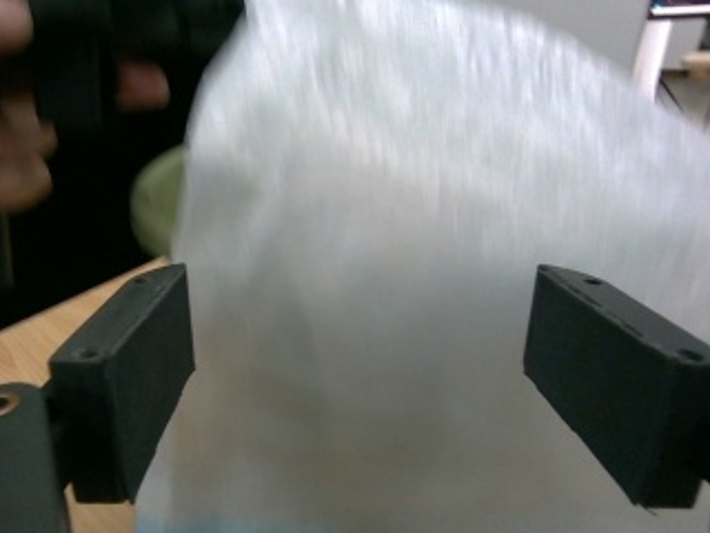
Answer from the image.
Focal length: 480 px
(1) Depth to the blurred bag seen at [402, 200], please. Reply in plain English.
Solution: Around 14.5 centimetres.
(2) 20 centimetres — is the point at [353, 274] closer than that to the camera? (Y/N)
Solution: Y.
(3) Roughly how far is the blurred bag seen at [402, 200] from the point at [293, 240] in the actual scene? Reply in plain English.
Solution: I get 3.4 centimetres.
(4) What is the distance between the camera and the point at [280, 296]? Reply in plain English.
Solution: Its depth is about 14.4 centimetres.
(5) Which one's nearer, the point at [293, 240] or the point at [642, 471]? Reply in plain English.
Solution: It looks like the point at [642, 471] is nearer.
